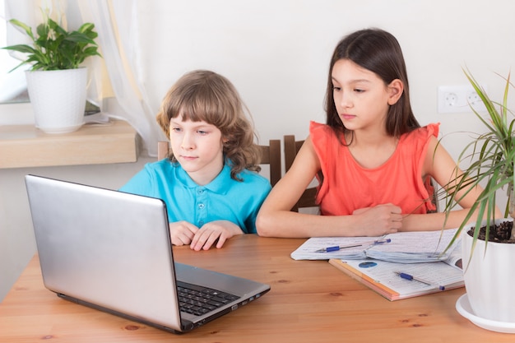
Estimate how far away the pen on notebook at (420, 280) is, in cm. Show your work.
Edges: (394, 272), (445, 290)
Actual size ≈ 10.1 cm
Size in the image = sqrt((445 - 394)^2 + (290 - 272)^2) = 54 px
Focal length ≈ 690 px
Depth = focal length * actual size / size in the image = 690 * 10.1 / 54 = 129.1 cm
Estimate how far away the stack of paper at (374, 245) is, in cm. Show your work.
Edges: (290, 255), (459, 244)
Actual size ≈ 36.3 cm
Size in the image = sqrt((459 - 290)^2 + (255 - 244)^2) = 169 px
Depth = focal length * actual size / size in the image = 690 * 36.3 / 169 = 148.2 cm
